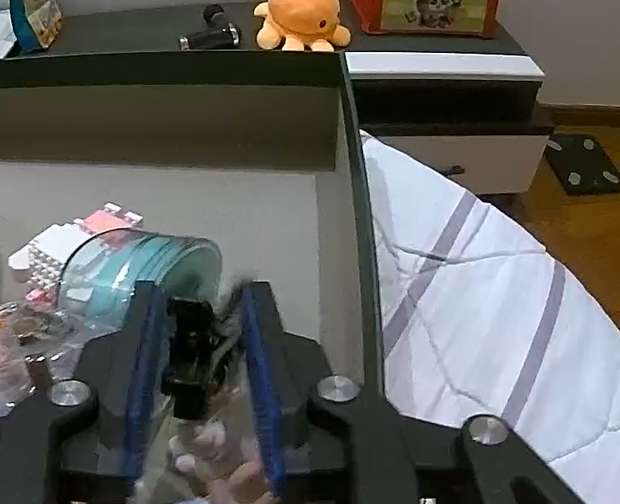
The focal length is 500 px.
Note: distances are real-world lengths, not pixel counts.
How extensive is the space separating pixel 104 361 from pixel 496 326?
0.531ft

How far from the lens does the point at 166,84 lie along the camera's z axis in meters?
0.23

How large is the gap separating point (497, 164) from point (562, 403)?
1016mm

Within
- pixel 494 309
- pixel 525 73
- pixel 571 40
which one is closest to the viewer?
pixel 494 309

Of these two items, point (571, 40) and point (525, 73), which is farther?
point (571, 40)

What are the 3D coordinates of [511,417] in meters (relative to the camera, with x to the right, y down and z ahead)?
(0.078, 0.064, 0.173)

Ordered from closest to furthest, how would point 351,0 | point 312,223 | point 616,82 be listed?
1. point 312,223
2. point 351,0
3. point 616,82

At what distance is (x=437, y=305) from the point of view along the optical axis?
206 millimetres

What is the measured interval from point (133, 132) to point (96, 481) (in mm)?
217

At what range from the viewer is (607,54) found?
135.7cm

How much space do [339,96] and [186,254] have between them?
0.402ft

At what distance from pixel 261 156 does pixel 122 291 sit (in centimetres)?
13.3

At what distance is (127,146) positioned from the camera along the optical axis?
250 millimetres

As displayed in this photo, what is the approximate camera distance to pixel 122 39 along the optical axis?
97.5cm

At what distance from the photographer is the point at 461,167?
1.09 m

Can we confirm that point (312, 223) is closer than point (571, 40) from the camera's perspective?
Yes

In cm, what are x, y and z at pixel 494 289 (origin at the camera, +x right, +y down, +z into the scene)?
(8.2, 1.8, 21.1)

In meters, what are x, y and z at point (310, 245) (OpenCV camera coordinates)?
(0.000, -0.003, 0.222)

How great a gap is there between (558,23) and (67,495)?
62.88 inches

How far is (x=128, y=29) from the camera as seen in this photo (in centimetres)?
101.2

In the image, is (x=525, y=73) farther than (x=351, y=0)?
No

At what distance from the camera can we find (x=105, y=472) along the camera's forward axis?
0.06 m

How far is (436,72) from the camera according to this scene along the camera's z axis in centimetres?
93.0
